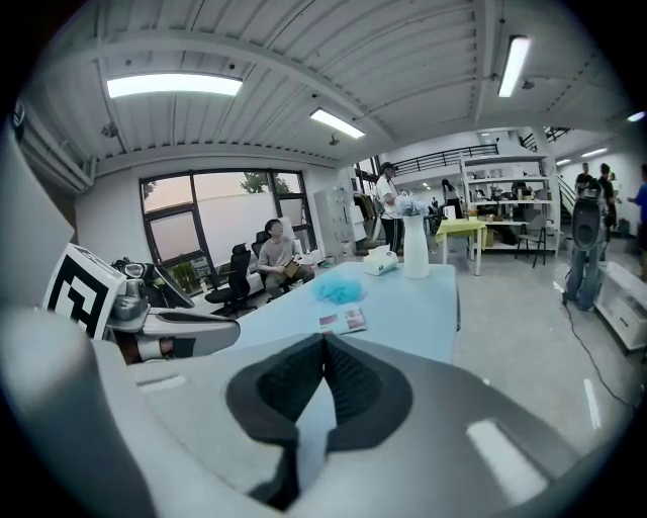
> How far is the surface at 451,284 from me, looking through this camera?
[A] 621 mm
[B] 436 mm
[B] 436 mm
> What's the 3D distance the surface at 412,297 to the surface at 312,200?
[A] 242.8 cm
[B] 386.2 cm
[B] 386.2 cm
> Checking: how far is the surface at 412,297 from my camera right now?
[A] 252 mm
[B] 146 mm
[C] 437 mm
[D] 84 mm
[C] 437 mm
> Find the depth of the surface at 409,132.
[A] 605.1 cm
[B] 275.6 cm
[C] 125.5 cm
[B] 275.6 cm
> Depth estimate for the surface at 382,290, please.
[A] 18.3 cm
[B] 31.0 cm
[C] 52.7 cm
[C] 52.7 cm
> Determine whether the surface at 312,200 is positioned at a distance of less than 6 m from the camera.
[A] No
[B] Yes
[B] Yes
